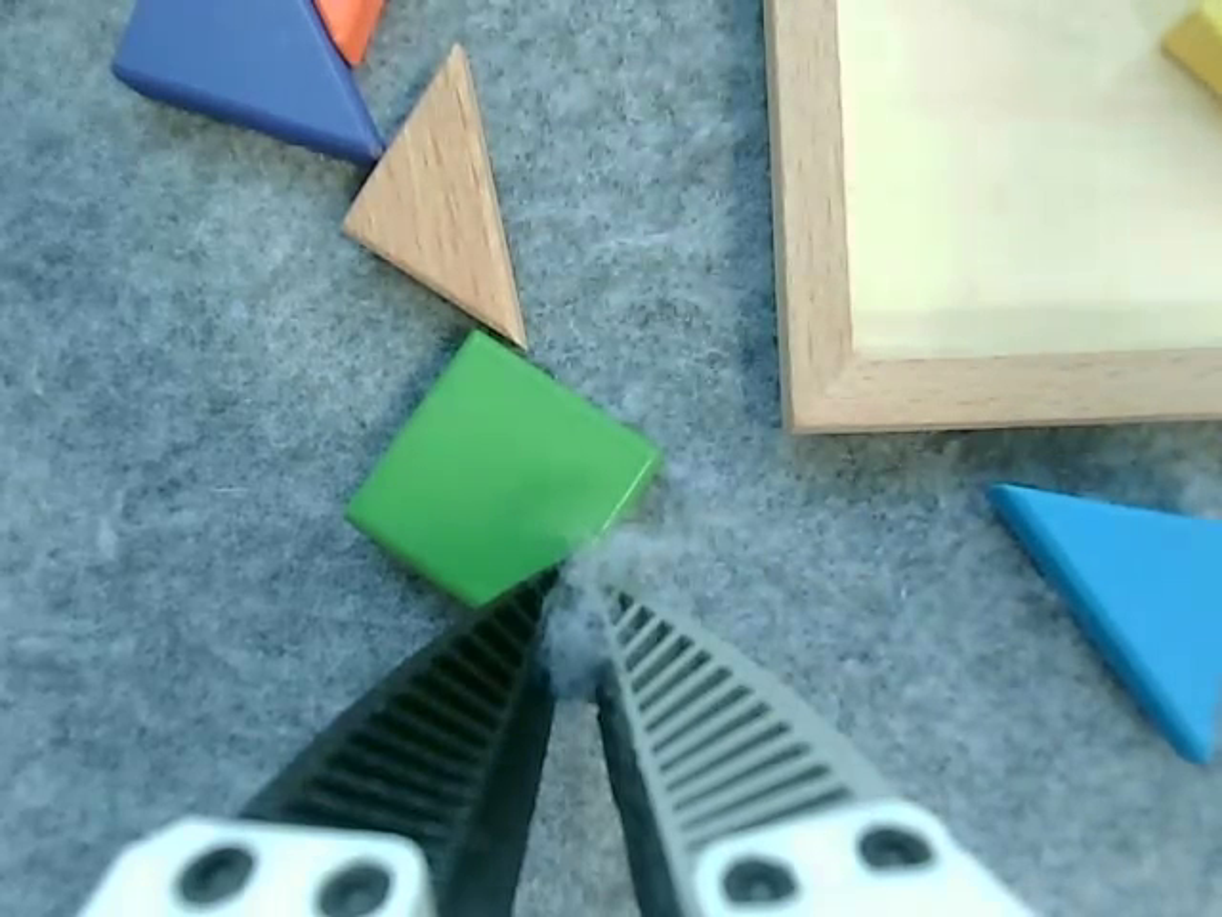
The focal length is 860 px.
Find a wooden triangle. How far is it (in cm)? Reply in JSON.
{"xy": [443, 201], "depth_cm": 13.4}
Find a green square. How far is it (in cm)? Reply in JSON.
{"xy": [501, 493], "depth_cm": 12.9}
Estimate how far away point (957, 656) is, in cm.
13.2
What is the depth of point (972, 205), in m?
0.136
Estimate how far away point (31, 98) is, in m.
0.150
